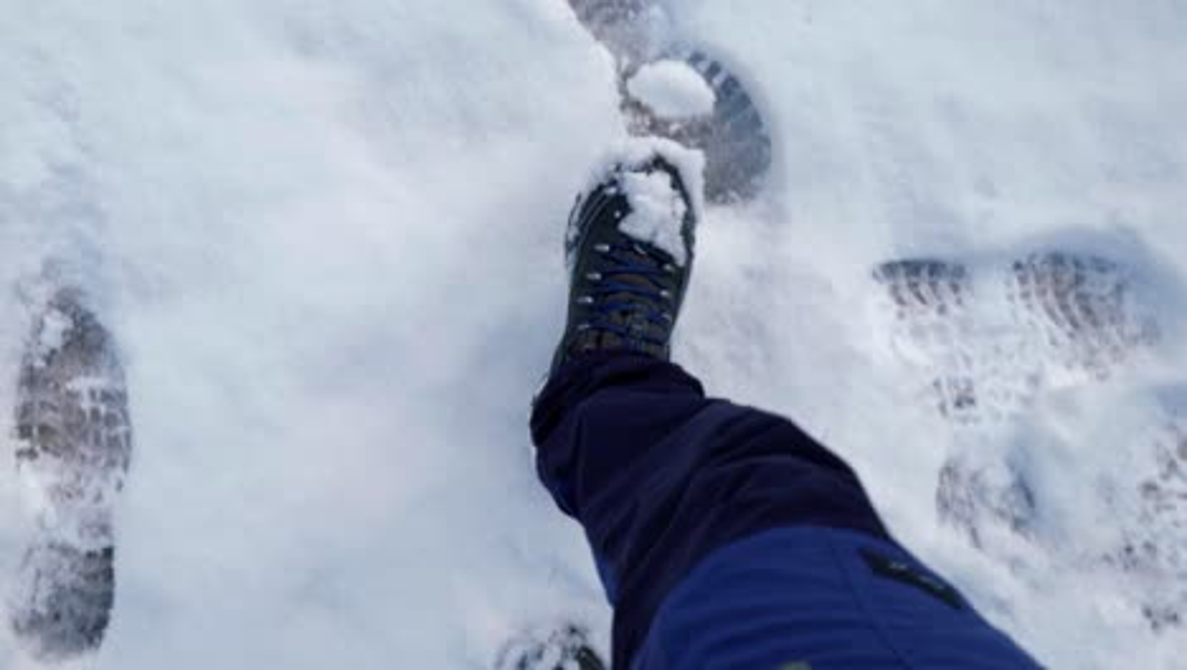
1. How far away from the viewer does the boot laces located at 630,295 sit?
1.145 meters
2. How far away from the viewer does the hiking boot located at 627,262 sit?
1.172 meters
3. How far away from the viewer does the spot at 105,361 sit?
1.120 meters
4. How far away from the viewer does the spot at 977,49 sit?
1.201 meters
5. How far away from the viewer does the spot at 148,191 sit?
1.116 meters
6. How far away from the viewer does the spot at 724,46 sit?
1.191 meters
